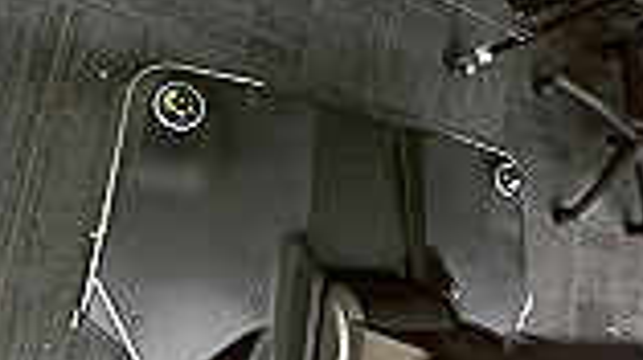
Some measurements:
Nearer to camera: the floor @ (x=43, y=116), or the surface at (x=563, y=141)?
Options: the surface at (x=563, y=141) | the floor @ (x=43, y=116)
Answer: the floor @ (x=43, y=116)
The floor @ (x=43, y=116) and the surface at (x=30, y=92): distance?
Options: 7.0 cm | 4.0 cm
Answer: 4.0 cm
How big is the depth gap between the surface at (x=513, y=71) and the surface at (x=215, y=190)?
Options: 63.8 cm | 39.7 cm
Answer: 63.8 cm
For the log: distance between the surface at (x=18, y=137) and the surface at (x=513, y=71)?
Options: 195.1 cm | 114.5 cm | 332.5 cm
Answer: 114.5 cm
